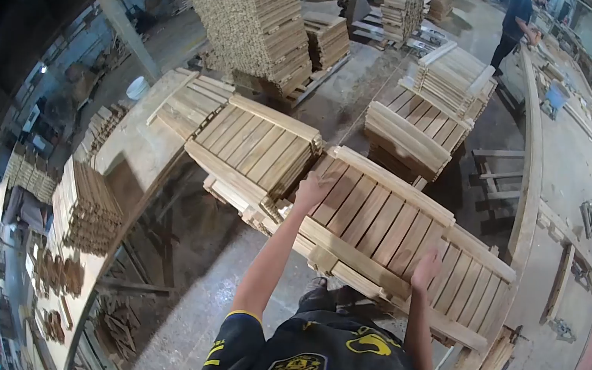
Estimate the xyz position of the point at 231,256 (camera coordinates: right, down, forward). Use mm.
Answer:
(-451, 482, 1511)

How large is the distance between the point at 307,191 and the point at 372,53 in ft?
7.557

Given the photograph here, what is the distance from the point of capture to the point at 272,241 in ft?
1.490

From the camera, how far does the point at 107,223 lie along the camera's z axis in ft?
2.597

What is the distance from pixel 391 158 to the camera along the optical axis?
1.094m

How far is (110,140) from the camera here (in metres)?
1.178

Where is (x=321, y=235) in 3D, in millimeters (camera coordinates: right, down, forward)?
(68, 137, 623)

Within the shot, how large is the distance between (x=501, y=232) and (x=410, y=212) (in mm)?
1401

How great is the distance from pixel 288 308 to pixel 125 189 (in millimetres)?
1192

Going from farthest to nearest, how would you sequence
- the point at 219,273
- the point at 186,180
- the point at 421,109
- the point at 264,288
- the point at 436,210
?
the point at 186,180
the point at 219,273
the point at 421,109
the point at 436,210
the point at 264,288

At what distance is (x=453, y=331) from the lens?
1.536 ft

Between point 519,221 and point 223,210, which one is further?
point 223,210

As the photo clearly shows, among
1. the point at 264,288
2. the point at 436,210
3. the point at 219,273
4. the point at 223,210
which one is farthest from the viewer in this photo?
the point at 223,210

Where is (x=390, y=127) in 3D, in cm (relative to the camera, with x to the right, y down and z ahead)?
(41.6, -26.1, 95.8)

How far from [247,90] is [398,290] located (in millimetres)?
2161

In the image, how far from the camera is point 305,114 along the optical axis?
193.2 centimetres

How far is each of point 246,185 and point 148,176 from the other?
23.54 inches

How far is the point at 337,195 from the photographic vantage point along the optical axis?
67.4 cm

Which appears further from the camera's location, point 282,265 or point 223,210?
point 223,210

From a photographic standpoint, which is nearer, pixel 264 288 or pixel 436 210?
pixel 264 288

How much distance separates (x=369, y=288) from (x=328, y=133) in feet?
4.469

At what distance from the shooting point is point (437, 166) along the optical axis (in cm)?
85.4

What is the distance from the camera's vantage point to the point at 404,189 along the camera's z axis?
0.636 meters
